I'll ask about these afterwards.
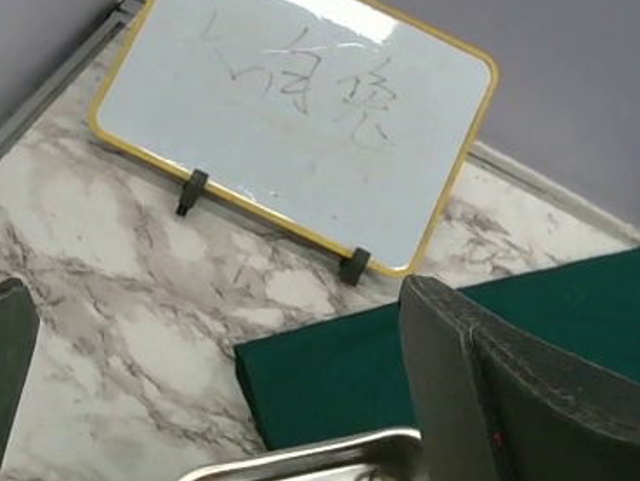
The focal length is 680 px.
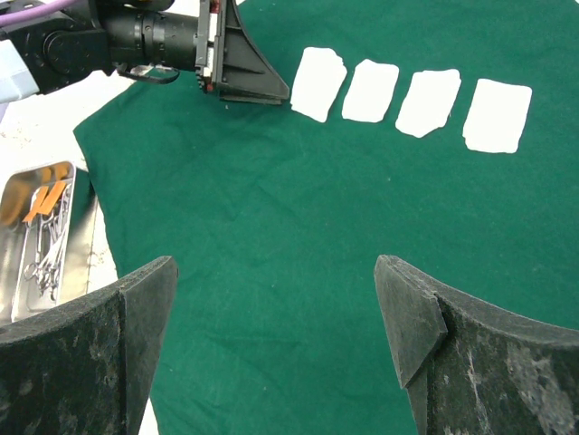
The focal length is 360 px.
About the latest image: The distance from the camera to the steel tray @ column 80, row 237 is 47.8 centimeters.
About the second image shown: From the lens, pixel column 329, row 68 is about 42.3 centimeters away.
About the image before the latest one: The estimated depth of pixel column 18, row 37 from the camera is 51.3 centimeters.
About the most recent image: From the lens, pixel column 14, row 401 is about 6.1 centimeters away.
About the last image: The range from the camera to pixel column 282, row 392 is 35.3 centimeters.
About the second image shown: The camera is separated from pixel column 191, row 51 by 35.5 centimeters.
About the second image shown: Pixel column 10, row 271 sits 52.8 centimeters from the camera.
